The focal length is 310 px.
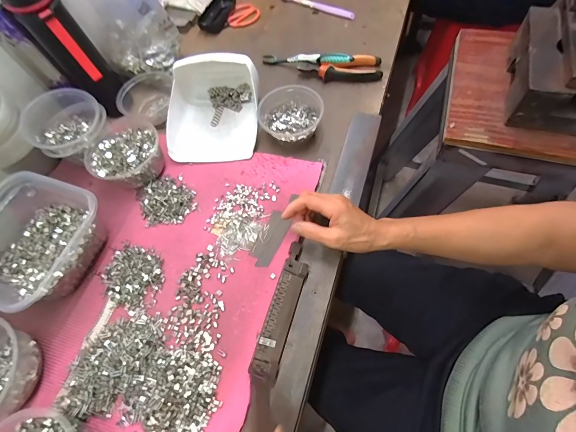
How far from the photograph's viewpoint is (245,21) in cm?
69.9

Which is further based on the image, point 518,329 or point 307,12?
point 307,12

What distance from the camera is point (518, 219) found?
1.216 ft

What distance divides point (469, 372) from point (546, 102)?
16.89 inches

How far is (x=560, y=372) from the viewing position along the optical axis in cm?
25.8

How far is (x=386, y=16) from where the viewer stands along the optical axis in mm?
655

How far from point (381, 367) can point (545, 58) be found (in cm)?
58.3

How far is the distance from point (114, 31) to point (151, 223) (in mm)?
393

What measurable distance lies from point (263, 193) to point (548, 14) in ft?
1.93

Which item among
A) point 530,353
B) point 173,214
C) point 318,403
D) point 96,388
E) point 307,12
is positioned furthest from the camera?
point 307,12

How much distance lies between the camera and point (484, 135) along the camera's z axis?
0.54 m

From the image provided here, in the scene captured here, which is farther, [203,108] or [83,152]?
[203,108]

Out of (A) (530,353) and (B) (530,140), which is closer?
(A) (530,353)

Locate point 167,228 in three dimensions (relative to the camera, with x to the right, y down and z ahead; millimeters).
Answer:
(-185, 20, 479)

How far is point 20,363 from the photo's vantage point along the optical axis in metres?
0.38

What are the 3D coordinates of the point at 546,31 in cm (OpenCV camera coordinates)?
(43.1, -30.6, 51.3)

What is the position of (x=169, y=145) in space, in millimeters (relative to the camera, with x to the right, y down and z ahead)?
(-198, -118, 526)

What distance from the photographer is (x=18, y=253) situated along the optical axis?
472 mm

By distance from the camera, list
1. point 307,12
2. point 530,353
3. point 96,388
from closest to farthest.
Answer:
point 530,353
point 96,388
point 307,12

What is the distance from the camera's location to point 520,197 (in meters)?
1.15

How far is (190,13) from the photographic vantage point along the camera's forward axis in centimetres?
71.6

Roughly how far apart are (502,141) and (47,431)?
745 mm

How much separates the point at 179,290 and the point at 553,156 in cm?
63.3
